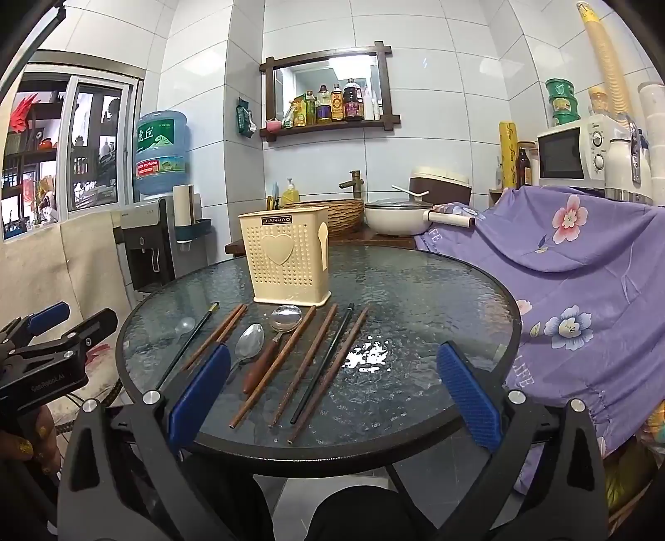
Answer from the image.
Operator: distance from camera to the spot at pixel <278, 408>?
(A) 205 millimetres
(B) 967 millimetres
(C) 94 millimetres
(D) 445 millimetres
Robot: A
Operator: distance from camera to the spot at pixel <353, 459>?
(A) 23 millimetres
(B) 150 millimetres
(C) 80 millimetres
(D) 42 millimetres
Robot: B
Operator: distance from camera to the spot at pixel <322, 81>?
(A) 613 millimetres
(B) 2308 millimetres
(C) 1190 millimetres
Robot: C
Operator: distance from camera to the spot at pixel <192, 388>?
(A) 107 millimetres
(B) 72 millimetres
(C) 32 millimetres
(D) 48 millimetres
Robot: B
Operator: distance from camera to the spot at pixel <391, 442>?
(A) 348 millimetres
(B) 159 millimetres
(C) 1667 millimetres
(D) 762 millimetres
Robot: B
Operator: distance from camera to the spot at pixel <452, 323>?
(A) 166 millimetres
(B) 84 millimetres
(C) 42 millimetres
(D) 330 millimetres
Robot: D
